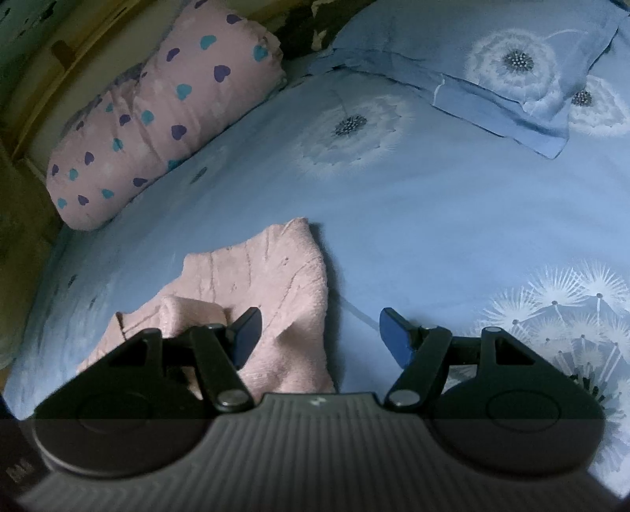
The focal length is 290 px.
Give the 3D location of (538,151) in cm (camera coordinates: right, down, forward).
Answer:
(21.1, -9.0, 21.4)

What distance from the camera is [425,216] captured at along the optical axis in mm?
238

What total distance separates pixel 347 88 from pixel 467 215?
41.2 centimetres

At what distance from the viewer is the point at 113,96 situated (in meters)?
0.649

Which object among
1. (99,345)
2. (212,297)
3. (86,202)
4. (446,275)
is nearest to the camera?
(446,275)

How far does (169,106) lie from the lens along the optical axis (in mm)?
622

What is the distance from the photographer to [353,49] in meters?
0.559

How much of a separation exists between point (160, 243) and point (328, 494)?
0.524 m

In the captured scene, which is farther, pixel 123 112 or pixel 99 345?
pixel 123 112

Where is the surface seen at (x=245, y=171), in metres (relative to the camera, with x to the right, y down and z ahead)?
(-0.126, -0.122, 0.471)

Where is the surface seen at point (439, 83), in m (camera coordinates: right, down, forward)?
(0.161, -0.217, 0.329)

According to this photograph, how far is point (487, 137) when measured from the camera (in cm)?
25.8

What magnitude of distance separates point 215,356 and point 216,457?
4.0cm

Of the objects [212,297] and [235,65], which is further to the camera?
[235,65]

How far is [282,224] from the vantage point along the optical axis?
0.299m

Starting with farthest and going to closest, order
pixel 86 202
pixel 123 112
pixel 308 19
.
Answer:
1. pixel 308 19
2. pixel 86 202
3. pixel 123 112

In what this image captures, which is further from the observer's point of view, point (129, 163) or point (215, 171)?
point (129, 163)

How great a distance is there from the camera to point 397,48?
1.396 feet

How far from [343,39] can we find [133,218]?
72.6cm

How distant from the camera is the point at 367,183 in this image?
302 mm

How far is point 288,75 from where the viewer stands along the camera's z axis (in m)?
0.823

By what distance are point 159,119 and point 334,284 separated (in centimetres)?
68.7

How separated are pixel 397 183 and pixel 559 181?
0.530 feet
